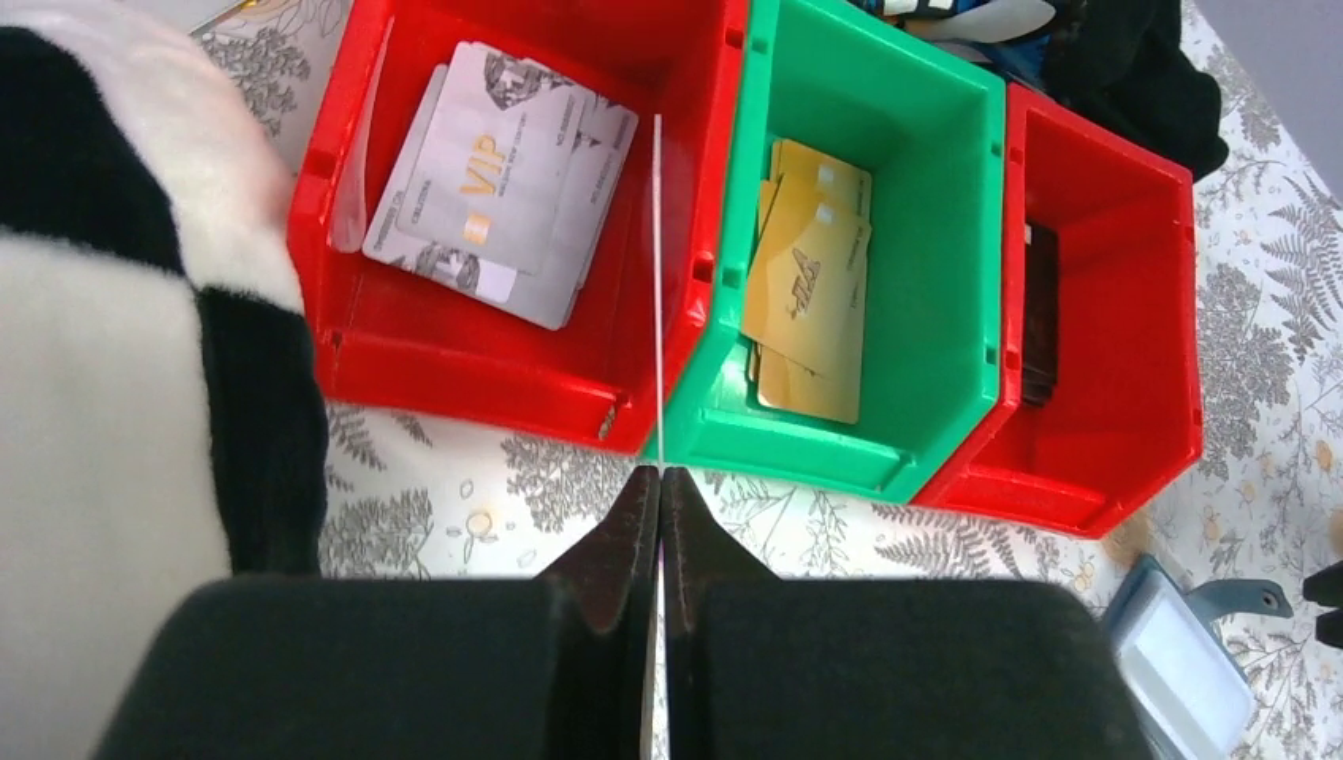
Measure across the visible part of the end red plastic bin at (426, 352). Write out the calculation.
Physical size ≈ 12.2 cm
Edges: (298, 177), (717, 230)
Size in pixels = √((717 - 298)² + (230 - 177)²) = 422 px
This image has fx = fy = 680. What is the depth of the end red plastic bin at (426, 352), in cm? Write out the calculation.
Distance = focal length · physical size / size in pixels = 680 · 12.2 / 422 = 19.7 cm
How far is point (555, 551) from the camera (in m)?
0.26
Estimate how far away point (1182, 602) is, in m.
0.37
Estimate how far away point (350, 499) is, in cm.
23.8
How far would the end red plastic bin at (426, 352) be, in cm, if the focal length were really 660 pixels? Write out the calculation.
Distance = focal length · physical size / size in pixels = 660 · 12.2 / 422 = 19.1 cm
